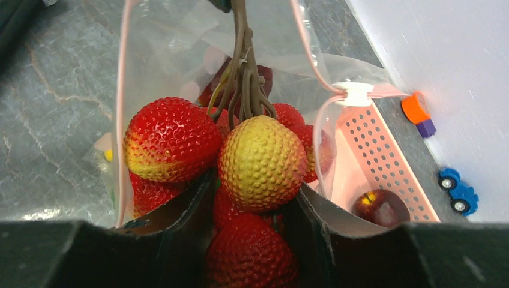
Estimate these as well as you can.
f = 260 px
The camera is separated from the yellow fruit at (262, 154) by 10.2 cm.
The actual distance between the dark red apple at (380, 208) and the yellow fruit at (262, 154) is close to 33.6 cm.
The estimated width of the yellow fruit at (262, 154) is 3.7 cm.
